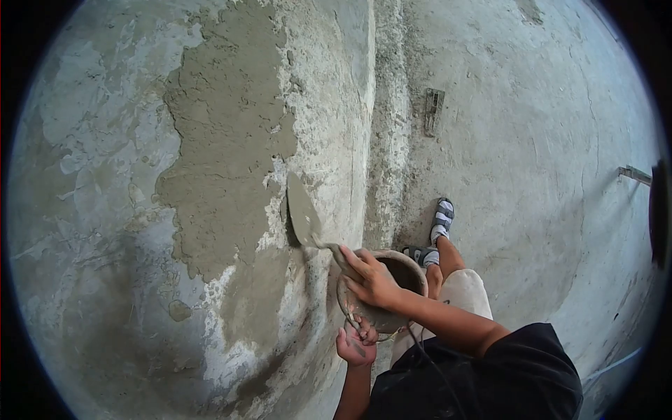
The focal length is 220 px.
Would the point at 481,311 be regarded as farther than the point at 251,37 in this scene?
Yes

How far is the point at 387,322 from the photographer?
0.633 meters

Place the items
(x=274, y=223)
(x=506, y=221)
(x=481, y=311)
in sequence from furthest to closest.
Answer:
(x=506, y=221) > (x=481, y=311) > (x=274, y=223)

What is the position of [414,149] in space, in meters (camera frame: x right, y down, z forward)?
(0.430, -0.354, 1.098)

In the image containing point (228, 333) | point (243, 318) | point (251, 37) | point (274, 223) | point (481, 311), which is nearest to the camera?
point (251, 37)

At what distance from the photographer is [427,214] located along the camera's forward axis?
114.5 cm

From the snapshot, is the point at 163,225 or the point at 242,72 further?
the point at 242,72

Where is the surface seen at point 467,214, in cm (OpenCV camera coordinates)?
(74.2, 0.5, 105.4)

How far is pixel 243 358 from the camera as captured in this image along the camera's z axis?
31.7 centimetres

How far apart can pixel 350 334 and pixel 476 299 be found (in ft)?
1.276

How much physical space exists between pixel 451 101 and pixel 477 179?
1.507 feet

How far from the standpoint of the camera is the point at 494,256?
1.027 m

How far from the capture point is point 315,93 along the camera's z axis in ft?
1.501

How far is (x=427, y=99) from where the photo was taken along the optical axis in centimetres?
100.0

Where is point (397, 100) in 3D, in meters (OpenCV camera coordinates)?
(0.335, -0.621, 1.033)

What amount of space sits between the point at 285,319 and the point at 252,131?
41.3 centimetres

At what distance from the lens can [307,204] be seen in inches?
17.72

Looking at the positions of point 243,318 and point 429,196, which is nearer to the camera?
point 243,318

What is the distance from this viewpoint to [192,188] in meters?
0.213

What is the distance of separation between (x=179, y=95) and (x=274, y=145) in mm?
201

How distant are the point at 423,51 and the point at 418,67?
0.406ft

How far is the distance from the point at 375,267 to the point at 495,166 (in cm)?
102.0

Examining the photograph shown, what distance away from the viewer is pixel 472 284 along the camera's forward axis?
568mm
